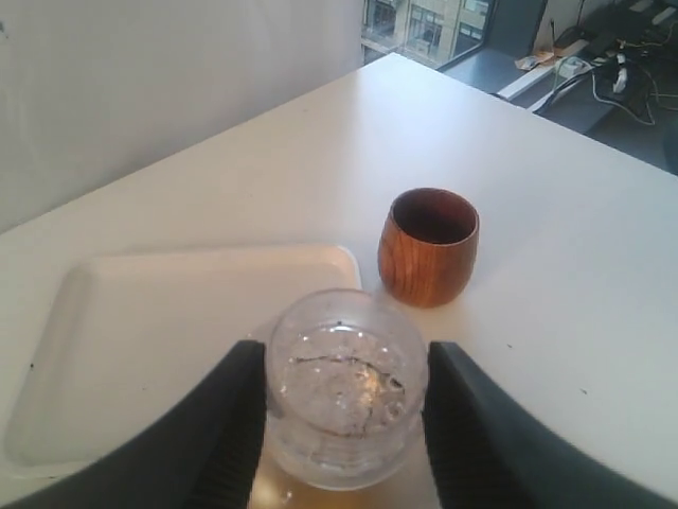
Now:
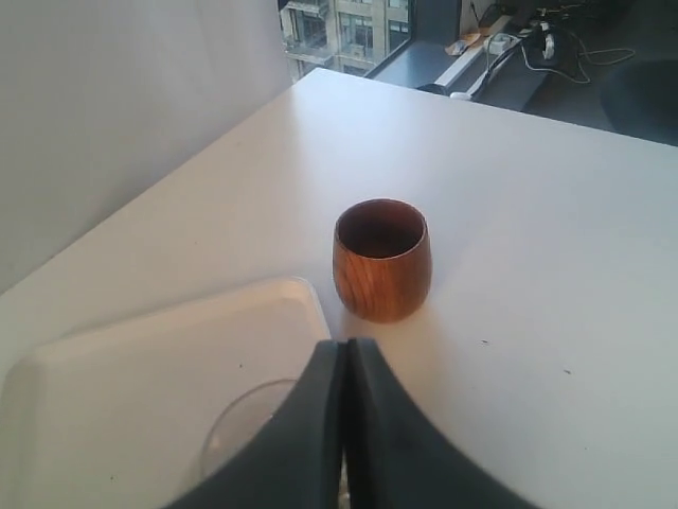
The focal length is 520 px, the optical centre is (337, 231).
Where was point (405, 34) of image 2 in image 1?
[474, 40]
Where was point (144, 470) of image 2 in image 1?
[174, 387]
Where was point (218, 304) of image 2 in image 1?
[264, 255]
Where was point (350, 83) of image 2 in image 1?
[422, 73]
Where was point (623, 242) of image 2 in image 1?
[664, 281]
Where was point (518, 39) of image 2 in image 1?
[591, 67]
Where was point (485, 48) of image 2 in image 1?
[556, 69]
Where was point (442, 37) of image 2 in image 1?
[514, 49]
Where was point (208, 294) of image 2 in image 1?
[255, 244]
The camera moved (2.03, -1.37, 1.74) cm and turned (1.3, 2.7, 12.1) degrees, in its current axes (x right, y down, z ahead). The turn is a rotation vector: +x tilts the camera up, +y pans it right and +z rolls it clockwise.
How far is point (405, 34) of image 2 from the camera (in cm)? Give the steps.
Same point in image 1: (474, 40)
Lens distortion: small
With the camera's turn undone = (474, 40) rotated by (-1.3, -2.7, -12.1) degrees = (406, 34)
Shift in x = 406 − 405 = 1 px, too small to triangulate
Depth ≈ 241.0 cm
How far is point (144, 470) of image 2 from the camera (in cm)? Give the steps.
Same point in image 1: (174, 387)
Lens distortion: small
With the camera's turn undone = (174, 387) rotated by (-1.3, -2.7, -12.1) degrees = (184, 436)
Shift in x = 184 − 144 = 40 px
Pixels from centre = 184 − 337 = -153 px
Depth = (focal length × move right − pixels from centre × move ahead) ÷ shift = (520 × 2.03 − (-153) × 1.74) ÷ 40 = (1055.6 − (-266.22)) ÷ 40 = 1321.82 ÷ 40 = 33.0 cm
